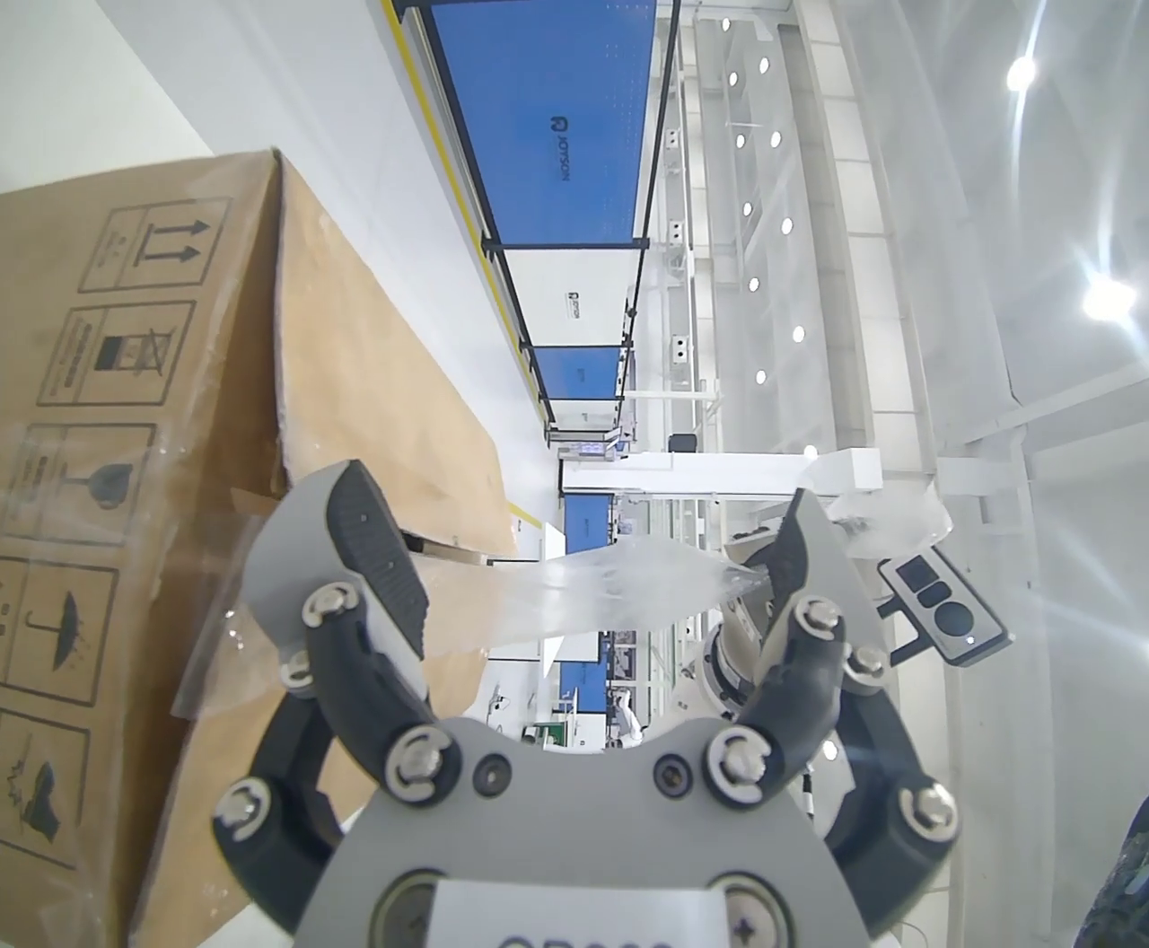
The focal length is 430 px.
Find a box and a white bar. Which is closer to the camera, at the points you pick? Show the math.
Box: pixel (197, 340), depth: about 11.4 cm
White bar: pixel (855, 469), depth: about 517.3 cm
Depths: 11.4 < 517.3
Closer to the camera: box
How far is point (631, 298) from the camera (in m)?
3.369
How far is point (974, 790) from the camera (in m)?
4.221
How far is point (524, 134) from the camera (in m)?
2.112
